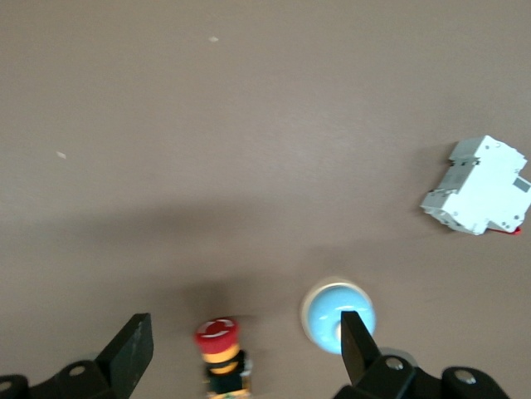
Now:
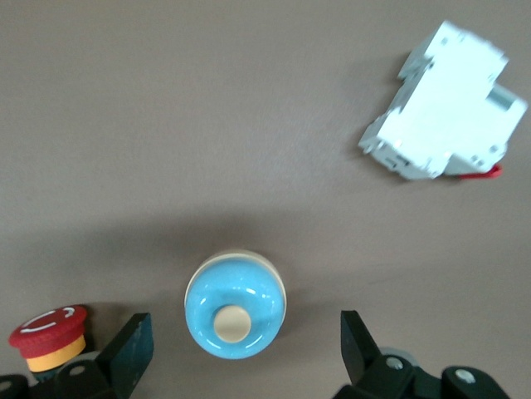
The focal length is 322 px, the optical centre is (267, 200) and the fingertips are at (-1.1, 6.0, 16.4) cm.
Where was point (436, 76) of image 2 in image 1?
[482, 170]
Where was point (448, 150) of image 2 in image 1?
[487, 218]
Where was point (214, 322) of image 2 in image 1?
[334, 331]
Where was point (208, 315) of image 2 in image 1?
[329, 326]
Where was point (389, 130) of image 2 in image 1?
[449, 205]
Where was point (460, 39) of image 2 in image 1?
[497, 146]
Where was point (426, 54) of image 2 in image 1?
[475, 155]
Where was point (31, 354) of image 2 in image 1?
[212, 351]
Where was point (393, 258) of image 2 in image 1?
[443, 283]
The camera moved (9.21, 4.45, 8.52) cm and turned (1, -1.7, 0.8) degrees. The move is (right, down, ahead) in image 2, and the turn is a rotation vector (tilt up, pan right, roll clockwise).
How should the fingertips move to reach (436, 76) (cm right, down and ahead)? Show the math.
Same point in image 1: (482, 170)
Lens distortion: small
Without the rotation = (482, 170) rotated by (-1, 1.7, -0.8) degrees = (495, 172)
Shift in y = 172 - 76 = 96 px
Pixels from centre = 172 - 200 = -28 px
Depth = (focal length × move down - pixels from centre × move ahead) / shift = (322 × 4.45 - (-28) × 8.52) / 96 = (1432.9 - (-238.56)) / 96 = 1671.46 / 96 = 17.4 cm
Right of the camera = (x - centre x) × depth / focal length = (436 - 267) × 17.4 / 322 = 9.1 cm
Down from the camera = (y - centre y) × depth / focal length = (76 - 200) × 17.4 / 322 = -6.7 cm
From the fingertips = (right, down, depth) - fingertips = (9.1, -6.7, 17.4) - (-1.1, 6.0, 16.4) = (10.2, -12.7, 1.0) cm
If I closed now, would that point be between the fingertips? no
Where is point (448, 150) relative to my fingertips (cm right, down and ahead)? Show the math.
Same point in image 1: (487, 218)
Lens distortion: small
Without the rotation = (487, 218) rotated by (-1, 1.7, -0.8) degrees = (502, 221)
Shift in y = 221 - 150 = 71 px
Pixels from centre = 221 - 200 = 21 px
Depth = (focal length × move down - pixels from centre × move ahead) / shift = (322 × 4.45 - 21 × 8.52) / 71 = (1432.9 - 178.92) / 71 = 1253.98 / 71 = 17.7 cm
Right of the camera = (x - centre x) × depth / focal length = (448 - 267) × 17.7 / 322 = 9.9 cm
Down from the camera = (y - centre y) × depth / focal length = (150 - 200) × 17.7 / 322 = -2.7 cm
From the fingertips = (right, down, depth) - fingertips = (9.9, -2.7, 17.7) - (-1.1, 6.0, 16.4) = (11.0, -8.7, 1.3) cm
If I closed now, would that point be between the fingertips? no
